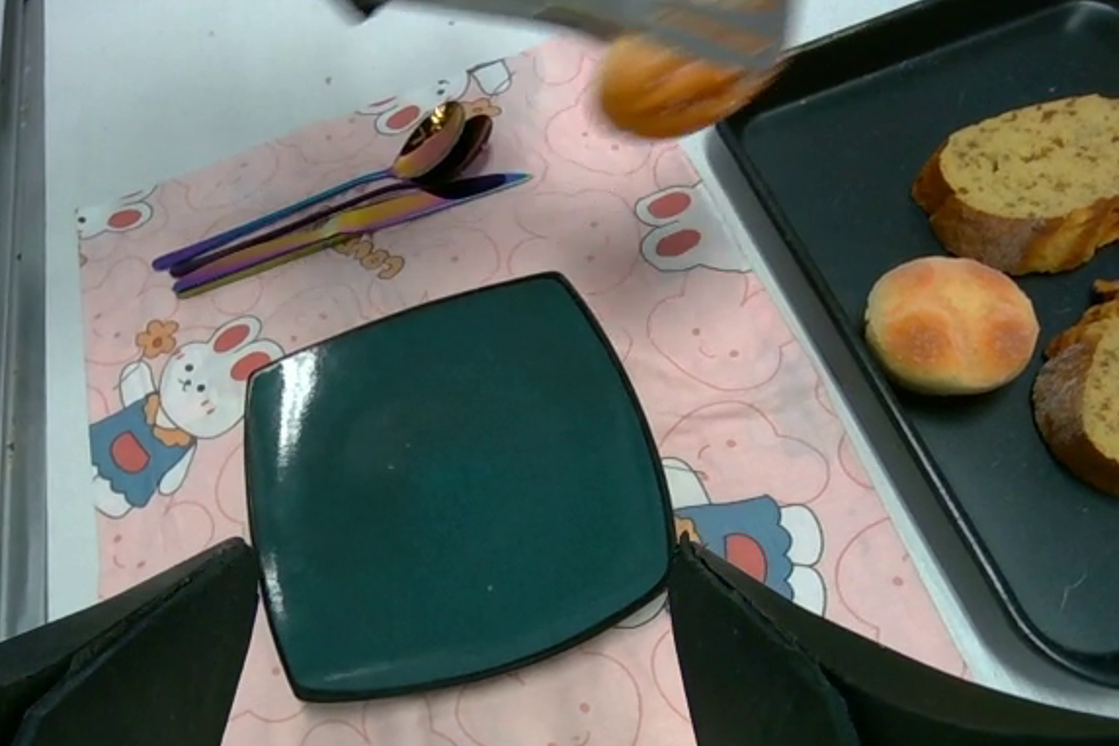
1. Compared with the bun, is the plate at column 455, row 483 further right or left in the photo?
Left.
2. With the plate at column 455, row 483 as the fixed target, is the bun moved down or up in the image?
Down.
